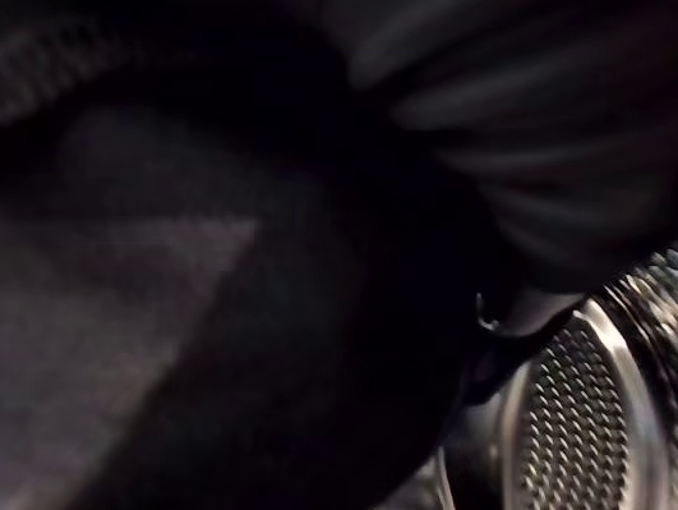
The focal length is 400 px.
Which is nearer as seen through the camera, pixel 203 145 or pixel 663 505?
pixel 203 145

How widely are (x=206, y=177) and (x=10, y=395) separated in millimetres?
48

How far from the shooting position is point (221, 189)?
77 millimetres

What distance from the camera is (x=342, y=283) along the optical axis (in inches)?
3.22

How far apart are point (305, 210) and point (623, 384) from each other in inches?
17.72

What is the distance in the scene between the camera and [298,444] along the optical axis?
0.078 m

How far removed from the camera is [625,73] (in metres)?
0.077

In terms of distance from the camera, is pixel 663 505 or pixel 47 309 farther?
pixel 663 505

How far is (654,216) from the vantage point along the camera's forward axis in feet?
0.272

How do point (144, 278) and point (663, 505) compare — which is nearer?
point (144, 278)

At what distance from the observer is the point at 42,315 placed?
0.067 meters

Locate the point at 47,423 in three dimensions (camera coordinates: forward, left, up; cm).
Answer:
(6.4, 4.7, -2.7)

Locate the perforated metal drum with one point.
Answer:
(591, 456)

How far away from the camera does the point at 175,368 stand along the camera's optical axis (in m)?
0.070

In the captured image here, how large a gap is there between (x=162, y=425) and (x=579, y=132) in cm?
8.8

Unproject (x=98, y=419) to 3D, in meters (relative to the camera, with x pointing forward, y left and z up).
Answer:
(0.066, 0.040, -0.028)

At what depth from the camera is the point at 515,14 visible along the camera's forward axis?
55mm

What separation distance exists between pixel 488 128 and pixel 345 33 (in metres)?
0.029
